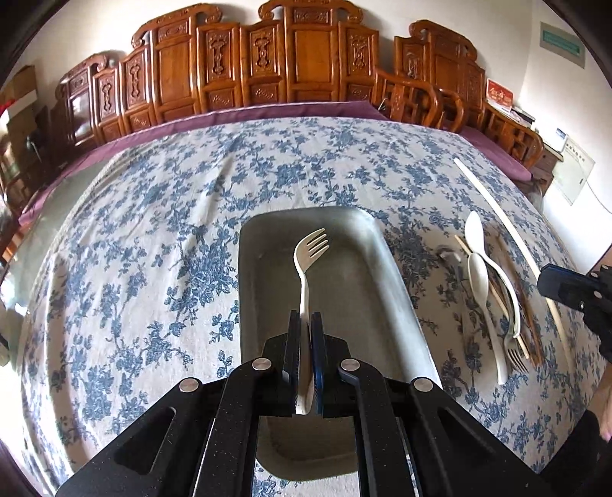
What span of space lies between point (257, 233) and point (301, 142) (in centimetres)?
29.3

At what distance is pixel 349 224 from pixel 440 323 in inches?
5.31

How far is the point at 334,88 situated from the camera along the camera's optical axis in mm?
939

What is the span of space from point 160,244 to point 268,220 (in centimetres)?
15.3

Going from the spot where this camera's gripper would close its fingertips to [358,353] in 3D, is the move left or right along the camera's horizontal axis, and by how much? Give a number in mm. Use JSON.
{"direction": "right", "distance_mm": 45}

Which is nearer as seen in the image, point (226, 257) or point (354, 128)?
point (226, 257)

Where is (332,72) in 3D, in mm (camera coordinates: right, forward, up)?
(134, 883, 924)

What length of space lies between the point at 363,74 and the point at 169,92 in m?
0.994

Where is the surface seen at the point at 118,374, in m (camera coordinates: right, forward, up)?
(-0.181, 0.153, -0.111)

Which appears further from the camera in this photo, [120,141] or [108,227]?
[120,141]

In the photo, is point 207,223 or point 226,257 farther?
point 207,223

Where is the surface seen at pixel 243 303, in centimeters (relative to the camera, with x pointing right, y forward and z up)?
(-4.4, 16.3, -3.1)

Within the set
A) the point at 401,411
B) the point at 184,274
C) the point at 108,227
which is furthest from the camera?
the point at 108,227

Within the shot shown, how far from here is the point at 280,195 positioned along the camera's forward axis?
308mm

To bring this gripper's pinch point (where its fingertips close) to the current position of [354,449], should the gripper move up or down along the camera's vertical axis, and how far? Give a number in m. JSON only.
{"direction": "down", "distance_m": 0.108}

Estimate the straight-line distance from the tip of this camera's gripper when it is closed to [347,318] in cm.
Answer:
8.3

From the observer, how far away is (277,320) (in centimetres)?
20.1

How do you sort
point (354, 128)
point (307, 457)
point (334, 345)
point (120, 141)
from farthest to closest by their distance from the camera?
point (120, 141) → point (354, 128) → point (307, 457) → point (334, 345)

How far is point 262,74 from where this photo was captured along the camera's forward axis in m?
0.858

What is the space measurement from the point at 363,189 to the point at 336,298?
0.183 meters

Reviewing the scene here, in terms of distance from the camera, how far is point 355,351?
0.184 m

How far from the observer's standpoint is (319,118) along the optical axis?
0.511 metres

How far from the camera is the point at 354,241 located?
240 millimetres

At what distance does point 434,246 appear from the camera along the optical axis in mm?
261

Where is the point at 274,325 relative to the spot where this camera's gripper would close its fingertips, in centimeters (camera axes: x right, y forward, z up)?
(-2.7, 6.7, -2.2)

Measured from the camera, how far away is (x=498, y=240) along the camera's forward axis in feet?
0.901
